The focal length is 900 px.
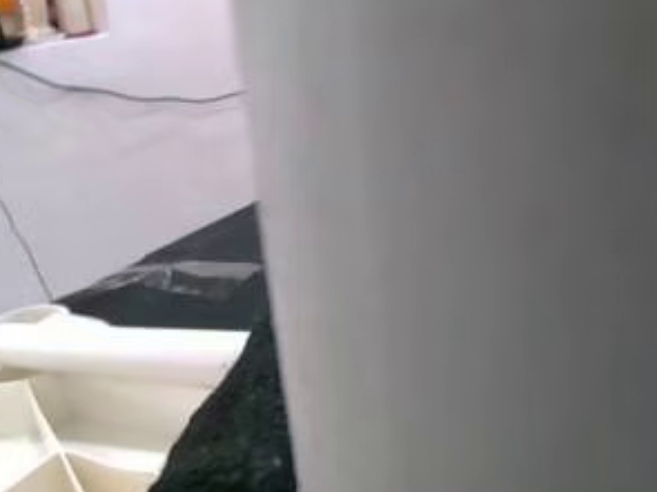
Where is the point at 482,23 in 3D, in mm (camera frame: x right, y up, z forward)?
(9, 12, 49)

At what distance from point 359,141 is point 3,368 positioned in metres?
0.481

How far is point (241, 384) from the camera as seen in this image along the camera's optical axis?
0.080 meters

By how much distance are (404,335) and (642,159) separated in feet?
0.064

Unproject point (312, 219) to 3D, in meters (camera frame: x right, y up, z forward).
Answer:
(-0.001, 0.002, 0.062)

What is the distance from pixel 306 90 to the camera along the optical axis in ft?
0.190

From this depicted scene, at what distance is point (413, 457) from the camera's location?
0.206 ft

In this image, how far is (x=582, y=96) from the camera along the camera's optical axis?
0.160ft

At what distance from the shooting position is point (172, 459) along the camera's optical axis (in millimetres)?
78

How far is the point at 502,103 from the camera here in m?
0.051

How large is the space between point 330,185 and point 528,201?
14 millimetres

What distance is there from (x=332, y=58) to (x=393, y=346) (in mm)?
19

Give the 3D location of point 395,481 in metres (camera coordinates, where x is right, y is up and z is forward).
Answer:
(0.005, -0.016, 0.064)

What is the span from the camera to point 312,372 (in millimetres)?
67

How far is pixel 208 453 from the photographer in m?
0.076

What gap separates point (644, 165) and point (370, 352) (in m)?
0.023

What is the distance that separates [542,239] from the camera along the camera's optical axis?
2.08 inches
